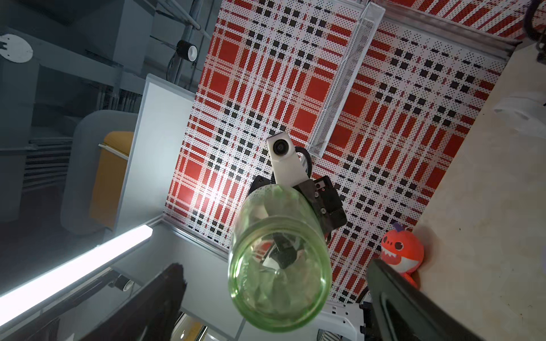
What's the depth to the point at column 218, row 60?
It's about 762mm away.
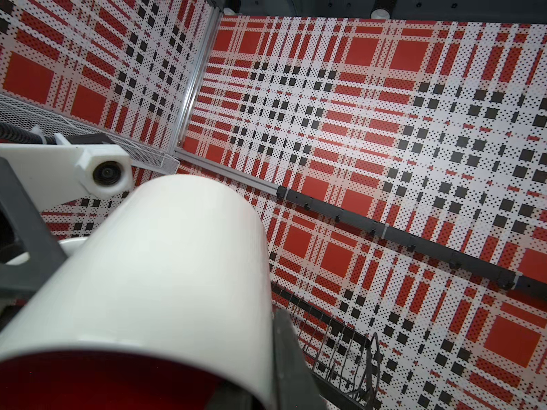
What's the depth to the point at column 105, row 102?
It's about 592mm away.
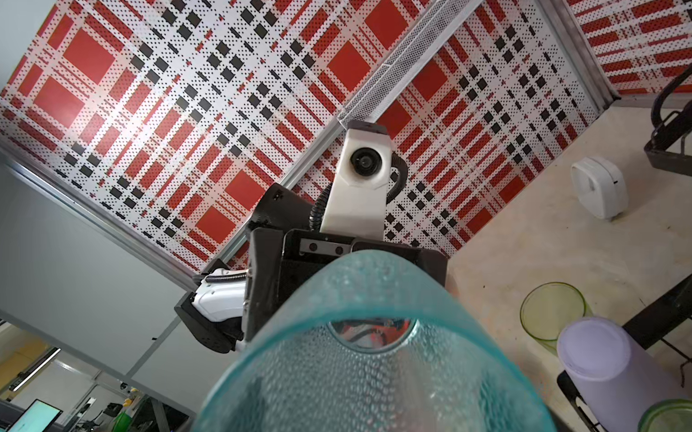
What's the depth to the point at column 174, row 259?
It's about 800mm away.
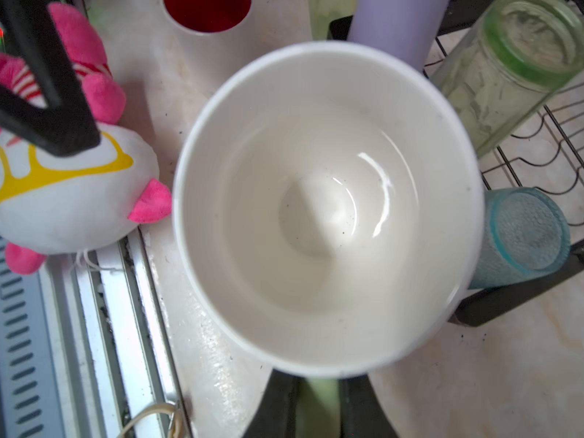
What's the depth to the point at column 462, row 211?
It's about 63mm away.
